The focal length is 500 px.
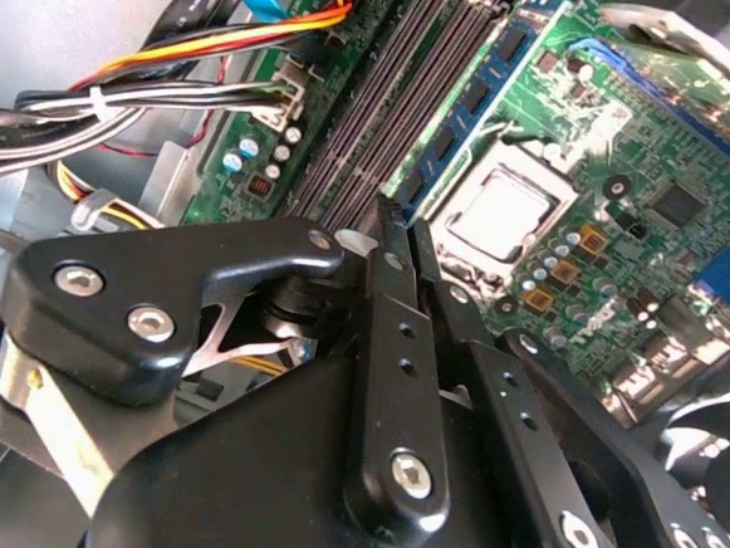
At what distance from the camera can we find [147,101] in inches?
5.67

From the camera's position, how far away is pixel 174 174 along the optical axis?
21.7cm

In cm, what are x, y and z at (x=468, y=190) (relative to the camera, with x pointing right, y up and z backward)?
(4.4, 3.6, -21.2)

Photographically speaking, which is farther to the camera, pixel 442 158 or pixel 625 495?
pixel 442 158

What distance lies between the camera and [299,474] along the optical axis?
0.07 meters

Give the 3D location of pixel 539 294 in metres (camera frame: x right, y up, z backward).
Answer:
(0.083, -0.010, -0.239)

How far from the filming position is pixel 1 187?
0.16m

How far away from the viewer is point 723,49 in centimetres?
12.2

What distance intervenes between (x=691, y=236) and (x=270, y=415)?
23.1 centimetres

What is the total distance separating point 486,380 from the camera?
9.3 centimetres

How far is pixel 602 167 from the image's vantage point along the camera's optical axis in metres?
0.21

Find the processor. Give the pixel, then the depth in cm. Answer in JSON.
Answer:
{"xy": [499, 214], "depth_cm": 21.7}

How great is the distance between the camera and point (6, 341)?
72 mm

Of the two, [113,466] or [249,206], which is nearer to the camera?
[113,466]

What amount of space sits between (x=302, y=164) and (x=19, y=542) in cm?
18.6

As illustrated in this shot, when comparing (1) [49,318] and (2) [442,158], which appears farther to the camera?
(2) [442,158]

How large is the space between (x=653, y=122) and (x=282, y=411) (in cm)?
20.0

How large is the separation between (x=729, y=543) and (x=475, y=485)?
0.157 feet
